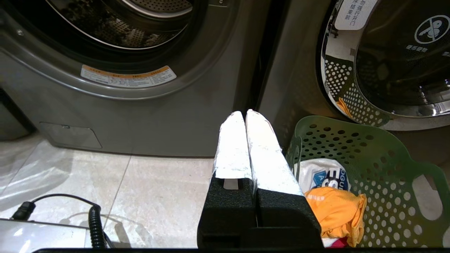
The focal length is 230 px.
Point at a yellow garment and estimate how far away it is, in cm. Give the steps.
Position in the image: (338, 207)
Opposite edges: (329, 237), (339, 189)
Apparent span = √((339 − 329)² + (237 − 189)²) = 49 px
True span ≈ 13.0 cm
Depth = focal length × true span ÷ apparent span = 230 × 13.0 ÷ 49 = 61.0 cm
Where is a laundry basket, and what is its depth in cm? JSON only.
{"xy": [364, 148], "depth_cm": 65.1}
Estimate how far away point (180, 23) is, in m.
0.908
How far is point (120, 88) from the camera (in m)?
0.604
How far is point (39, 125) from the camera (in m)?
0.705
